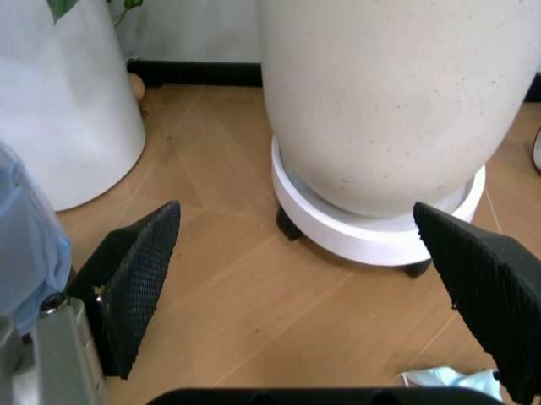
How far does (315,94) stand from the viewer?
1.156ft

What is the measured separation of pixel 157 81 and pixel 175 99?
0.134 m

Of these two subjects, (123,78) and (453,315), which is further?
(123,78)

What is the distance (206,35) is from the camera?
2.963 feet

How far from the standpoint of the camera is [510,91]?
30.5 cm

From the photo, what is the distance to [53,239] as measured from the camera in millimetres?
280

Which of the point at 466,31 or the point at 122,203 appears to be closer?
the point at 466,31

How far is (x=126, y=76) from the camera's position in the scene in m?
0.699

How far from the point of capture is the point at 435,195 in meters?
0.382

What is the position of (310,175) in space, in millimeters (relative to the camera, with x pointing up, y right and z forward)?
(33, 71, 443)

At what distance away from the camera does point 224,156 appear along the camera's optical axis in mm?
747

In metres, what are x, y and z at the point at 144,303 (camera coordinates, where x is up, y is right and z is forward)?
(-0.025, -0.040, 0.089)

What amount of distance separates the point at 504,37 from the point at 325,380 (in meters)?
0.393

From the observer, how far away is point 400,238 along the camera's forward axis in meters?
0.431

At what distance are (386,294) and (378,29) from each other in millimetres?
352

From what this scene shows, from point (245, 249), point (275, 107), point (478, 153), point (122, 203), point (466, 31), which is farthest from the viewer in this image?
point (122, 203)

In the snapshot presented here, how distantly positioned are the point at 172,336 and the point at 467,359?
0.489m

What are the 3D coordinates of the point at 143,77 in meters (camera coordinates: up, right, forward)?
(0.355, -0.465, 1.016)

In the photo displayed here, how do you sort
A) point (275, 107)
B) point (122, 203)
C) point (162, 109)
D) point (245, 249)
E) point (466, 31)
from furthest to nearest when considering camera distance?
point (162, 109)
point (122, 203)
point (245, 249)
point (275, 107)
point (466, 31)

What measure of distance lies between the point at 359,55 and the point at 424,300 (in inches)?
14.14

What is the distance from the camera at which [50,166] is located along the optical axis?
1.993 ft

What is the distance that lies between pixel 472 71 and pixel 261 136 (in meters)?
0.557

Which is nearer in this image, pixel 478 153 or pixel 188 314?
pixel 478 153
